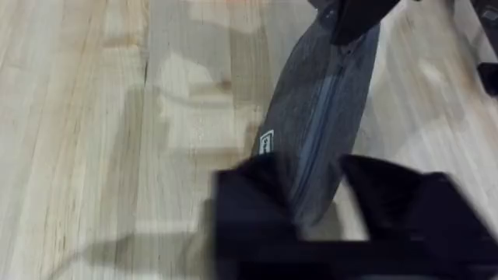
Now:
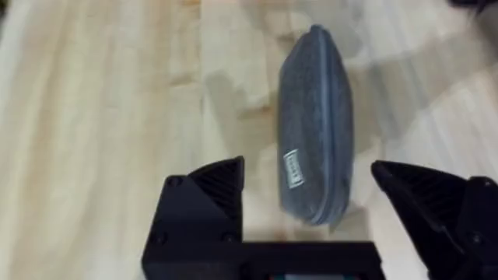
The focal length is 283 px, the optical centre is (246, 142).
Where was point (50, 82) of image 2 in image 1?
out of view
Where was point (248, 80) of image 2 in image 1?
[207, 49]
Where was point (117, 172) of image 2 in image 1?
[15, 154]
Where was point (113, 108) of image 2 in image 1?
[18, 68]
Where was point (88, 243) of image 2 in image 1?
out of view
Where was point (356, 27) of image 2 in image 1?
hidden
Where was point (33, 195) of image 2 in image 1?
out of view
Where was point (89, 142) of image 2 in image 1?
out of view
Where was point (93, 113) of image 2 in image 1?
out of view
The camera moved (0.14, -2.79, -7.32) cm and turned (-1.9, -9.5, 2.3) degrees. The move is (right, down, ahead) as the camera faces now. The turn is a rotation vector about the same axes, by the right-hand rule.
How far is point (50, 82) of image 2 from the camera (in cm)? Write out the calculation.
Same point in image 1: out of view, so can't triangulate
Estimated depth ≈ 39.7 cm
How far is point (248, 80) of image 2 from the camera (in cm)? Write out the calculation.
Same point in image 1: (207, 49)
Lens distortion: small
With the camera's turn undone = (207, 49) rotated by (1.9, 9.5, -2.3) degrees = (250, 40)
Disparity in y = 40 - 80 = -40 px
Pixels from centre = 40 - 142 = -102 px
Depth = (focal length × move down - pixels from centre × move ahead) / disparity = (283 × (-2.79) - (-102) × (-7.32)) / (-40) = (-789.57 - 746.64) / (-40) = -1536.21 / (-40) = 38.4 cm
